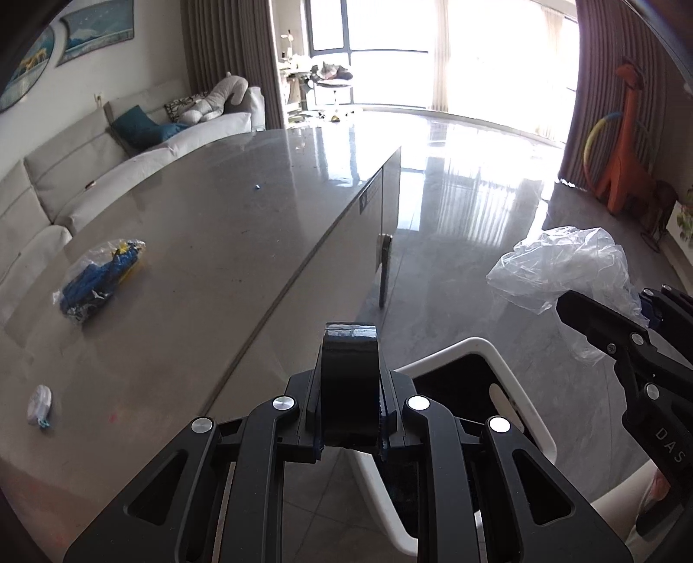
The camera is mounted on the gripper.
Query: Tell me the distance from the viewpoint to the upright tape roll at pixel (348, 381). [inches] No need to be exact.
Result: It's roughly 3 in from the lens.
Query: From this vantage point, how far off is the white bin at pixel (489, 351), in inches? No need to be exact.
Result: Somewhere near 12 in.
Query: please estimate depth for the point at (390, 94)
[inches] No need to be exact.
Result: Close to 119 in.
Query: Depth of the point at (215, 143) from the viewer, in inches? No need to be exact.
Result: Maybe 28 in.
